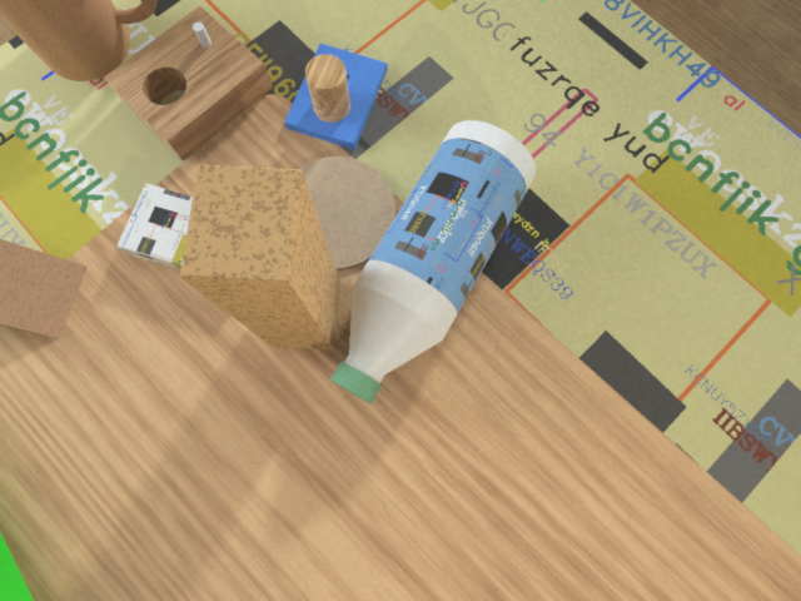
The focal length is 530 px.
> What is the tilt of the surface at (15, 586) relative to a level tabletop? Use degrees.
90
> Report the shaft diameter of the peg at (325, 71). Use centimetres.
2.8
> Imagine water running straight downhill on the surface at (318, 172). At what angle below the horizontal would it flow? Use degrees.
0
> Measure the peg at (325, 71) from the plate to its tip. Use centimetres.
4.0
